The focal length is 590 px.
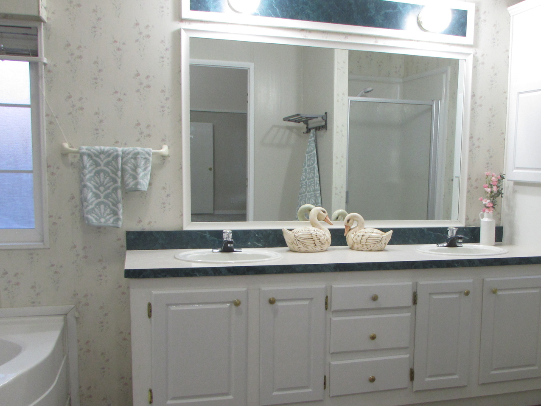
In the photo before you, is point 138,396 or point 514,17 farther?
point 514,17

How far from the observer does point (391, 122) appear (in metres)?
3.21

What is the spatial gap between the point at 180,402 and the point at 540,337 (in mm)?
1798

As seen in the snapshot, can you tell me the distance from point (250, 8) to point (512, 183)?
67.6 inches

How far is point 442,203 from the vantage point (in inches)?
130

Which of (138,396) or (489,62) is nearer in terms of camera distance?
(138,396)

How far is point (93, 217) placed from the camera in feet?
9.16

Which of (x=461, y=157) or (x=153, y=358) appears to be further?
(x=461, y=157)

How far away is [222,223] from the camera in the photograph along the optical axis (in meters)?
3.04

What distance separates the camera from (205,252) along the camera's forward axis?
9.41 ft

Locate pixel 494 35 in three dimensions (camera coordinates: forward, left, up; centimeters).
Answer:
(326, -126, 94)

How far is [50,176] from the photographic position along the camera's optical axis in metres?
2.88

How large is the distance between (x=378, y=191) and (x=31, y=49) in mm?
1824

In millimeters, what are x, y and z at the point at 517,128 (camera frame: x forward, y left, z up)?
(3164, -1368, 414)

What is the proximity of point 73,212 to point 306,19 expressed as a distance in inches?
58.6

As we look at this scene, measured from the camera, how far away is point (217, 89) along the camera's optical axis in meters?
3.00

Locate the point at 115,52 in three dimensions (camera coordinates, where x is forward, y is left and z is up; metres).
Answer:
(2.90, 0.72, 0.70)

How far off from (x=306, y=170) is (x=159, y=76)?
0.86 m

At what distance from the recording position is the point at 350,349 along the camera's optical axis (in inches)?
103

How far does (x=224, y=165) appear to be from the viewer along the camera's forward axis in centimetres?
302

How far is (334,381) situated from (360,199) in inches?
41.1
